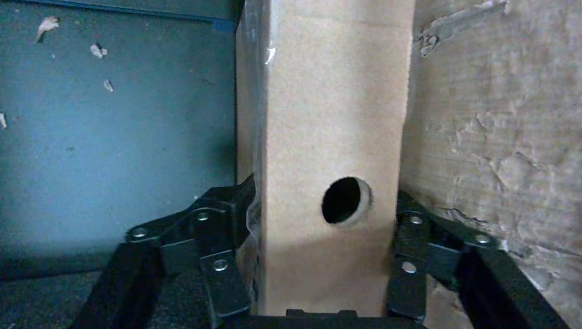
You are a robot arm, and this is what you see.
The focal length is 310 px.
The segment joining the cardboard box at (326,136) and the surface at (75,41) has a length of 20.9 cm.
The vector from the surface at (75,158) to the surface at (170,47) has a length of 10.8 cm.
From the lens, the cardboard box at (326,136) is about 10.8 cm away.
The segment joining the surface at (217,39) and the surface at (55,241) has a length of 19.8 cm.
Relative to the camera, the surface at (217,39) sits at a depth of 24.2 cm.
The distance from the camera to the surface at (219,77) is 24.8 cm.
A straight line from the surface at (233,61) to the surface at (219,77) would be 1.7 cm long.
